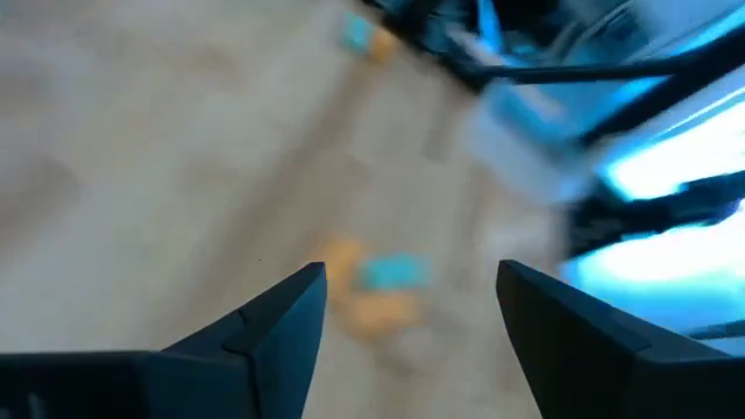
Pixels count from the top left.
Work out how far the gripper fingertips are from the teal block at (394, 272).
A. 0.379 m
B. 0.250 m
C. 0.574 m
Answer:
B
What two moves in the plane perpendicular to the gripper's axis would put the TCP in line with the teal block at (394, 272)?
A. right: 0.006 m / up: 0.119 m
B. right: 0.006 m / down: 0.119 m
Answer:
B
